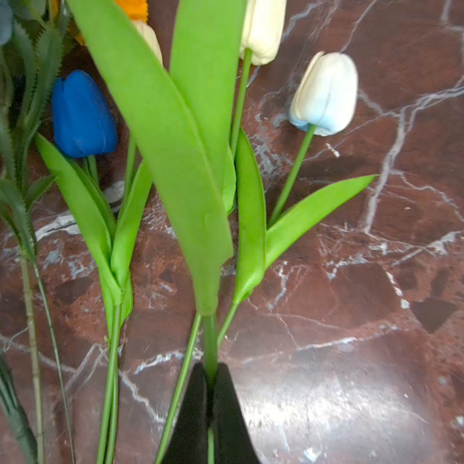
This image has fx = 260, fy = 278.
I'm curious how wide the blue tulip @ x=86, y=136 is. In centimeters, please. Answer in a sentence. The blue tulip @ x=86, y=136 is approximately 3.1 cm in width.
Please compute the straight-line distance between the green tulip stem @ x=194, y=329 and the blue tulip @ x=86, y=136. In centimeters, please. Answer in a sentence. Between the green tulip stem @ x=194, y=329 and the blue tulip @ x=86, y=136, the distance is 13.4 cm.
